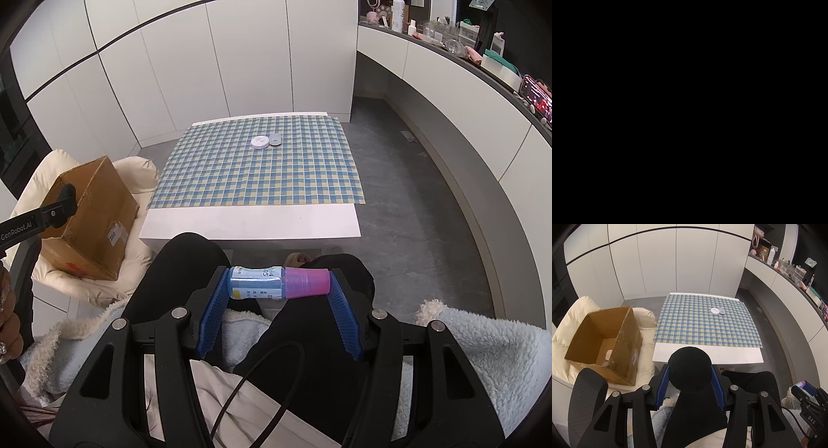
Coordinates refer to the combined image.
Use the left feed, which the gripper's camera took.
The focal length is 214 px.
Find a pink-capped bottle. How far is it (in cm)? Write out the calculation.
Pixel: (276, 283)
Edge pixels: (279, 266), (279, 300)
Apparent span = 300 − 266 = 34 px
True span ≈ 1.9 cm
Distance = focal length × true span ÷ apparent span = 214 × 1.9 ÷ 34 = 12.0 cm
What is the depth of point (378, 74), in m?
1.558
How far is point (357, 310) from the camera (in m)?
0.077
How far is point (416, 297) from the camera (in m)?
0.726
